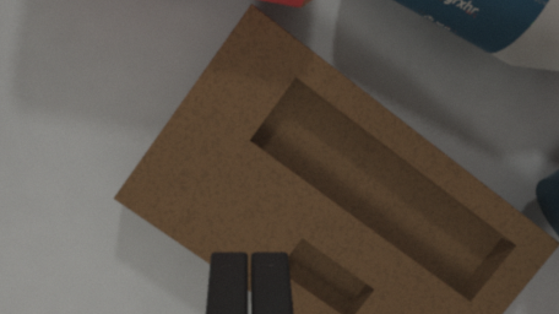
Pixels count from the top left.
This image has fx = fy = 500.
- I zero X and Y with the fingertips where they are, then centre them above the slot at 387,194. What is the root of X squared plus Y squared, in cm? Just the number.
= 6.7
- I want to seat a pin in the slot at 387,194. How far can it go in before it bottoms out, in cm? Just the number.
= 1.3
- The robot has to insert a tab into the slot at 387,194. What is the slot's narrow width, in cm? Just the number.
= 3.4
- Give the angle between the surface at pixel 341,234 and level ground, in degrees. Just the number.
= 0
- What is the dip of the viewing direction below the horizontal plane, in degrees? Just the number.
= 81
